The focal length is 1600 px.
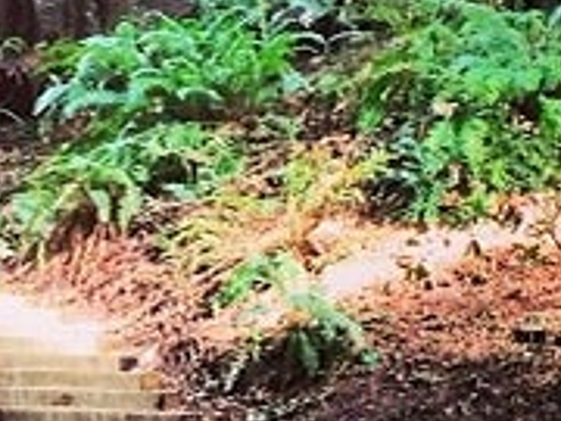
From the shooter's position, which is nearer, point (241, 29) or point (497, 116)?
point (497, 116)

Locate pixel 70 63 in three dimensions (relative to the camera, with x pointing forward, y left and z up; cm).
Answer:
(1233, 161, 113)

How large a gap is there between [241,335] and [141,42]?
415 centimetres

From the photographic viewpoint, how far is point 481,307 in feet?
26.0

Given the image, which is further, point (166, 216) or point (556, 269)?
point (166, 216)

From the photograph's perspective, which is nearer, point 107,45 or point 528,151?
point 528,151

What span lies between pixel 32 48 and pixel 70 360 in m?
6.09

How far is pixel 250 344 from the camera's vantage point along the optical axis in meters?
8.08

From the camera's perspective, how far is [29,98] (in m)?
13.0

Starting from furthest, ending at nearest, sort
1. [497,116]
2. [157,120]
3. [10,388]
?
[157,120]
[497,116]
[10,388]

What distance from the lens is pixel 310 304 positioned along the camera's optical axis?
7943 millimetres

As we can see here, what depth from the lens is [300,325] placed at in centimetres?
796

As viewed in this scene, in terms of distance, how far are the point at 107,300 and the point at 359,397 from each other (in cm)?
237

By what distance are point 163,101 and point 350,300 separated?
3.08 m

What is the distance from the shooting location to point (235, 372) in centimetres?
798

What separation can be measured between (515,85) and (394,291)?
144cm

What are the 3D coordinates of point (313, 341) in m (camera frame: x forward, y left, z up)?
(7.87, -0.15, -0.63)

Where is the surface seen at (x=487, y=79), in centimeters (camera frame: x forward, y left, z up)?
(912, -112, 72)

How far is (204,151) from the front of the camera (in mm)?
10282

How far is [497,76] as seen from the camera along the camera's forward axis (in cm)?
912

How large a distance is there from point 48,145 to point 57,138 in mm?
90

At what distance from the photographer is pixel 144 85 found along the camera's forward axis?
10889 mm

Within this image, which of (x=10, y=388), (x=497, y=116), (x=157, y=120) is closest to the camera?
(x=10, y=388)
